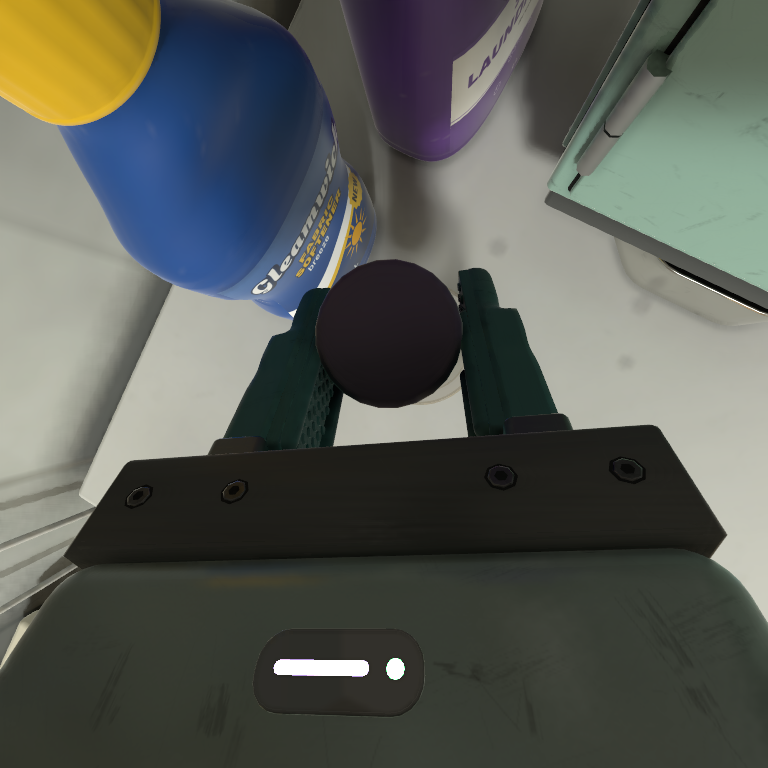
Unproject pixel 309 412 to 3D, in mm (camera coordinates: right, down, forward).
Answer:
(-20, 8, 110)

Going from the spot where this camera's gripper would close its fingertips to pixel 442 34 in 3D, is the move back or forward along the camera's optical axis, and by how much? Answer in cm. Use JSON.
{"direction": "forward", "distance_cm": 3.9}

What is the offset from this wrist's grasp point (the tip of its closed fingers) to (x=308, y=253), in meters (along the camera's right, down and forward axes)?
(-0.047, -0.045, 0.070)

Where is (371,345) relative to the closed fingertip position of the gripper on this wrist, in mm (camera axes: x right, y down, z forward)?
(-9, 16, -39)

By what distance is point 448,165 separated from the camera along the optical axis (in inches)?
12.33

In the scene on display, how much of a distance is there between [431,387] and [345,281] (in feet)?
0.124

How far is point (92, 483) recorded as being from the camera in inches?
14.63

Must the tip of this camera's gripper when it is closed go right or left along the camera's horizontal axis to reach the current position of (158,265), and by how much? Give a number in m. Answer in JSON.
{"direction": "left", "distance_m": 0.094}

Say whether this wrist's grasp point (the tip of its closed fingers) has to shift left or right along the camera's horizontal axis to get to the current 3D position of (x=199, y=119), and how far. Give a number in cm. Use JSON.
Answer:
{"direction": "left", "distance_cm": 6.0}

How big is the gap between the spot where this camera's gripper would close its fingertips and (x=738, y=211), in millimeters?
147

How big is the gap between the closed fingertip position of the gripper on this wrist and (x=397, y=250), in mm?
189

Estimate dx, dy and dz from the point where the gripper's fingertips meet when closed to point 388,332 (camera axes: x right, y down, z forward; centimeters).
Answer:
(-0.4, 1.3, -4.0)

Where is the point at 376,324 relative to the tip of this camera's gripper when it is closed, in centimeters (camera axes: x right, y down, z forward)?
(-0.7, 1.0, -4.0)

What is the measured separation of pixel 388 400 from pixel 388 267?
3.7 centimetres

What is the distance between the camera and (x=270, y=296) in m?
0.228

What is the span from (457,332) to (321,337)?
0.124ft

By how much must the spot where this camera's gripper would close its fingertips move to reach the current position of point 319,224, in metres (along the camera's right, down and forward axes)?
(-0.040, -0.058, 0.062)

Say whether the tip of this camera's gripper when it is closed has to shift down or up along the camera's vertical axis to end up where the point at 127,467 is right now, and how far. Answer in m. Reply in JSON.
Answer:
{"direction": "down", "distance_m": 0.043}

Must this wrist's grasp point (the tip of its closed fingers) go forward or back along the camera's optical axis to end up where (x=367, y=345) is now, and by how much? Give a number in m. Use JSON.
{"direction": "back", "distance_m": 0.039}

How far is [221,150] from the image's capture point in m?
0.134
